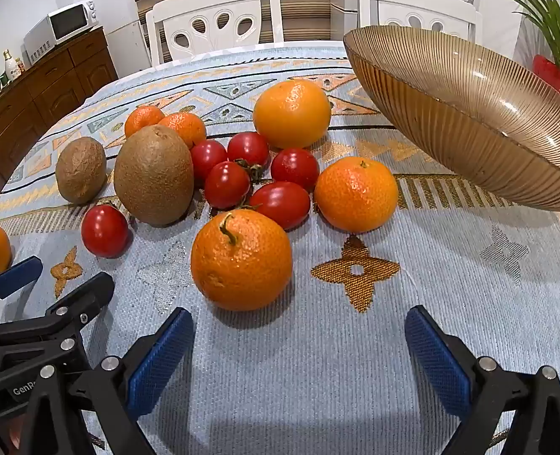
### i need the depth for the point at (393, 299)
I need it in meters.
0.114m

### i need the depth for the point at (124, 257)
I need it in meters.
0.145m

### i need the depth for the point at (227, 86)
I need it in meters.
0.270m

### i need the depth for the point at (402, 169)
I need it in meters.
0.166m

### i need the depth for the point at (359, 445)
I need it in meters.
0.076m

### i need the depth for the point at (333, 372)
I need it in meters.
0.098m

